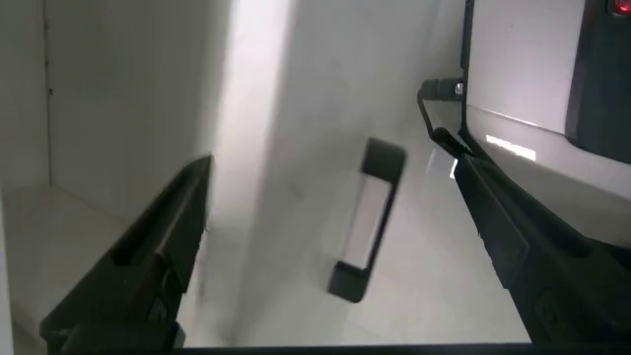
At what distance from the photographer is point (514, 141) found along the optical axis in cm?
35.1

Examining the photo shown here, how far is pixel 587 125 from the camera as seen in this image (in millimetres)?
317

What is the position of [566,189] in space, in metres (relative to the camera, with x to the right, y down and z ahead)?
(0.269, 0.010, 0.339)

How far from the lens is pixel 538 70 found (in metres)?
0.324

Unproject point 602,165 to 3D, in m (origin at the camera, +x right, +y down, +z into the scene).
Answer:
(0.292, -0.016, 0.322)

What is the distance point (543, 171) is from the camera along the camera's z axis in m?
0.345

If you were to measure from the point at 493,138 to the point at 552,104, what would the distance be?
0.062 metres

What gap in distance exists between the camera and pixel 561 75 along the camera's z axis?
317mm

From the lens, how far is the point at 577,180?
334 mm

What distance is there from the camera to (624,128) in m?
0.305

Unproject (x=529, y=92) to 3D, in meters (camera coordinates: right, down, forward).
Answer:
(0.225, -0.092, 0.331)

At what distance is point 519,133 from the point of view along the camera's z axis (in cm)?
34.7

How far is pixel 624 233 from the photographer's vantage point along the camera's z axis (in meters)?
0.319
